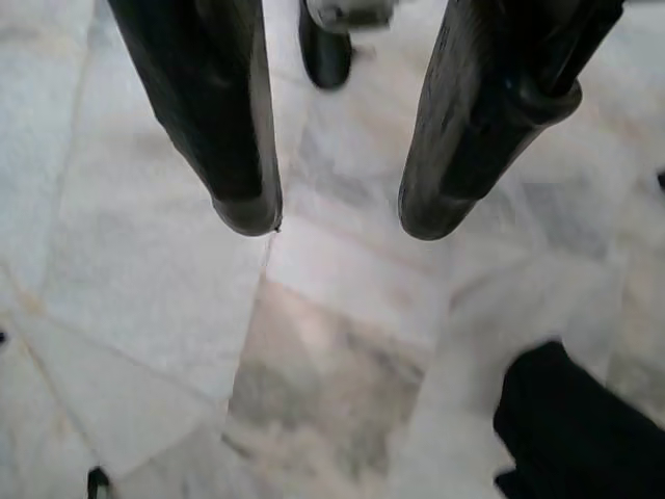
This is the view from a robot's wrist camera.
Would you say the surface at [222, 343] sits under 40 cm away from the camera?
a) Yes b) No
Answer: b
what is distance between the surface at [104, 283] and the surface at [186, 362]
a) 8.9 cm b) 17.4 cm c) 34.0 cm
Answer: b
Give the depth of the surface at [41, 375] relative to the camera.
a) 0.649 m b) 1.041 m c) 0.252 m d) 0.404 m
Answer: a
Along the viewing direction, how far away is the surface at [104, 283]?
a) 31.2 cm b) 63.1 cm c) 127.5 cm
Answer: b
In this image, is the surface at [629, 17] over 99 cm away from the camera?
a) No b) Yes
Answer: a
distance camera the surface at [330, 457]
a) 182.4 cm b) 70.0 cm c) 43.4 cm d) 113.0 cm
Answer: b
